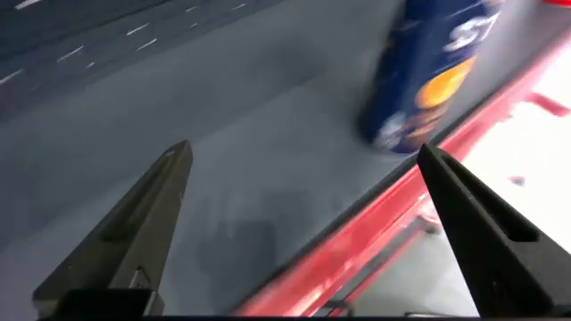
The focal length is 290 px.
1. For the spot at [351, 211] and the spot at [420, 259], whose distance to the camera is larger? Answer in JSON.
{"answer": "spot at [420, 259]"}
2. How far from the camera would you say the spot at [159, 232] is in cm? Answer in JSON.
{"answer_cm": 9.3}
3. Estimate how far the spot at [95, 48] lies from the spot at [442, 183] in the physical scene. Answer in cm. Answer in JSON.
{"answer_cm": 35.3}
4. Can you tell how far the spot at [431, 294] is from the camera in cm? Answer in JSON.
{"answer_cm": 105.9}
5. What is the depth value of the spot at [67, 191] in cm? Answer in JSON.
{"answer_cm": 25.0}
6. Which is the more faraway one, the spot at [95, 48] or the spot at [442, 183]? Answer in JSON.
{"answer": "spot at [95, 48]"}
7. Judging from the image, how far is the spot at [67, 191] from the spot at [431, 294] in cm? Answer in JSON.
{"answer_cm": 117.0}
